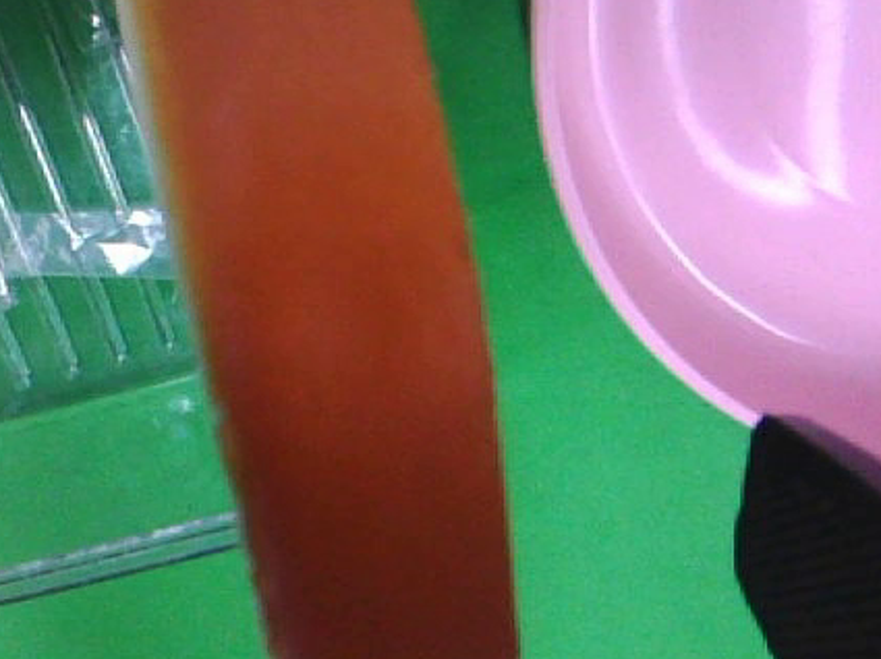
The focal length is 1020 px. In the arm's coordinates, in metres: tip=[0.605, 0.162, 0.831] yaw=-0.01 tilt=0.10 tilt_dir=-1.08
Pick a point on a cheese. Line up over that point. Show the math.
Cheese: at (282, 73)
Spot straight below the gripper: (302, 176)
Offset right in the picture ≈ -0.007 m
Offset up in the picture ≈ 0.060 m
Picture right, in the arm's axes = (cos(yaw), sin(yaw)) = (cos(-0.01), sin(-0.01)) = (1.000, -0.010)
Picture up, in the arm's axes = (-sin(yaw), cos(yaw)) = (0.010, 1.000)
Move = offset right × picture right + offset up × picture up = -0.007 × (1.000, -0.010) + 0.060 × (0.010, 1.000) = (-0.006, 0.060) m
New position = tip + move = (0.605, 0.162) + (-0.006, 0.060) = (0.599, 0.222) m
Distance to move = √((-0.006)² + 0.060²) = 0.060 m
Lined up before the move (within 0.02 m)? 0.060 ≥ 0.02, so no
